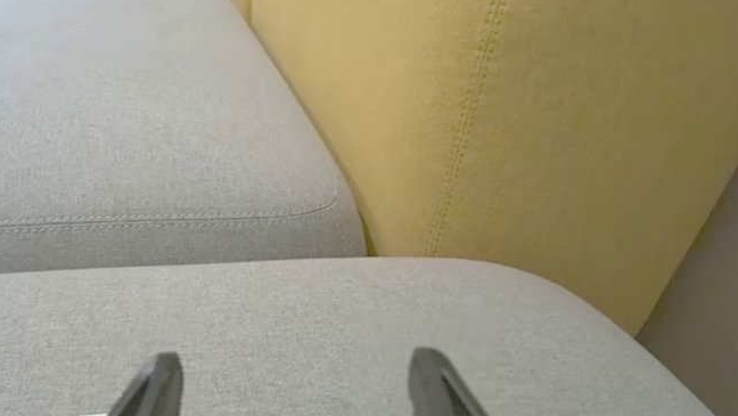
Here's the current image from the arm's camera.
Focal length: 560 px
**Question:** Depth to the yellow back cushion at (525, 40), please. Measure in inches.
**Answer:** Looks like 17.4 in.

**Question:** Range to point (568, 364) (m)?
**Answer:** 0.319 m or so.

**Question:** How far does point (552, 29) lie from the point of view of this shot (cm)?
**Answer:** I'd estimate 43.8 cm.

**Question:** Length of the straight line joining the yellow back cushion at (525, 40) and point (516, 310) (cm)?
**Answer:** 19.6 cm or so.

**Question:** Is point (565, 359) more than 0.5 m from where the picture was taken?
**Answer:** no

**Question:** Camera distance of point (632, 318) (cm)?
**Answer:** 62.5 cm from the camera.

